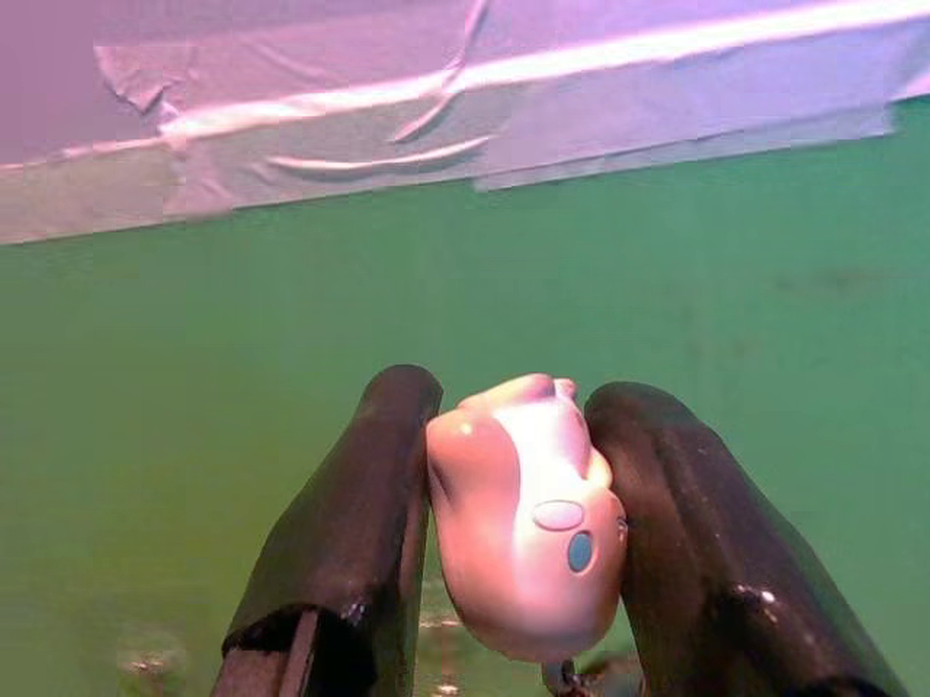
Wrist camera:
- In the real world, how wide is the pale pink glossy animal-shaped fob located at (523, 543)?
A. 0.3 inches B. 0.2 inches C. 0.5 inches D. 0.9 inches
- D
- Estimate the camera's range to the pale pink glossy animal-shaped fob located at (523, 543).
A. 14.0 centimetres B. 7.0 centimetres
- B
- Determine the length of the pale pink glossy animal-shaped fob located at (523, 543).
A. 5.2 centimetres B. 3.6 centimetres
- B
